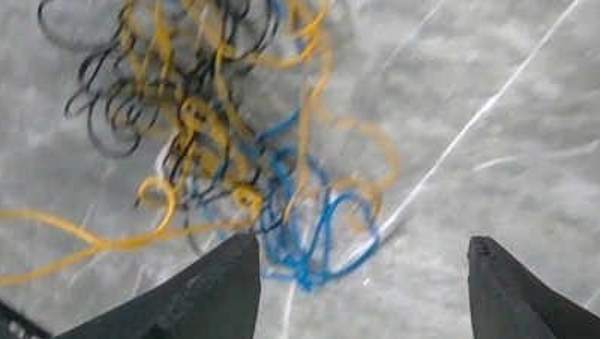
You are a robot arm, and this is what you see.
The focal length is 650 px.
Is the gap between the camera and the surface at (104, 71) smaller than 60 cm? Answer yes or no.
yes

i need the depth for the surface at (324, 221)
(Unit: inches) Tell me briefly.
The surface at (324, 221) sits 10.8 in from the camera.

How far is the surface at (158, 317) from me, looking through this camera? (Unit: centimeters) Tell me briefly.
The estimated depth of the surface at (158, 317) from the camera is 9.7 cm.

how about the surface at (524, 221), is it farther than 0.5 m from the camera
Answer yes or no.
no

